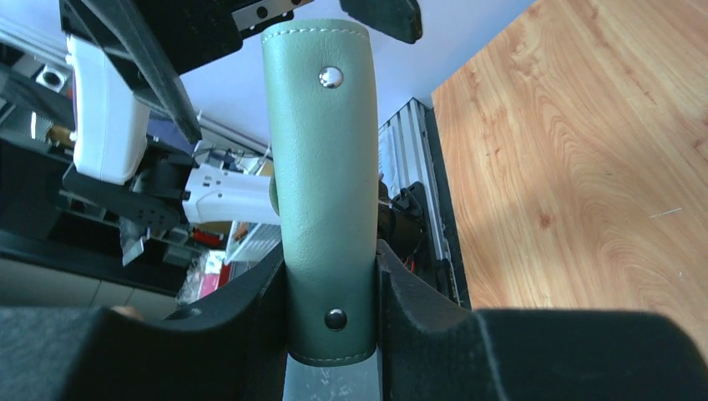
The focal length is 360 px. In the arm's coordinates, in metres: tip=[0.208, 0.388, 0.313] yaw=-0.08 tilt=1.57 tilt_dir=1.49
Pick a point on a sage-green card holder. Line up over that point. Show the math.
Sage-green card holder: at (326, 167)
Spot straight below the gripper: (621, 371)
Error right in the image ~ 0.040 m (as if seen from straight overhead; perspective puts the point's pixel left of the landing spot)
Error up in the image ~ -0.007 m (as if seen from straight overhead; perspective puts the point's pixel above the landing spot)
Image right, in the arm's axes = (cos(yaw), sin(yaw)) = (cos(-0.08), sin(-0.08)) = (0.997, -0.080)
Image up, in the arm's axes = (-sin(yaw), cos(yaw)) = (0.080, 0.997)
Move = error right * image right + error up * image up = 0.040 * (0.997, -0.080) + (-0.007) * (0.080, 0.997) = (0.039, -0.010) m
Target = tip + move = (0.208, 0.388) + (0.039, -0.010) = (0.247, 0.378) m
Length of the move = sqrt(0.039**2 + (-0.010)**2) = 0.040 m
Already lined up (within 0.02 m)? 0.040 >= 0.02, so no
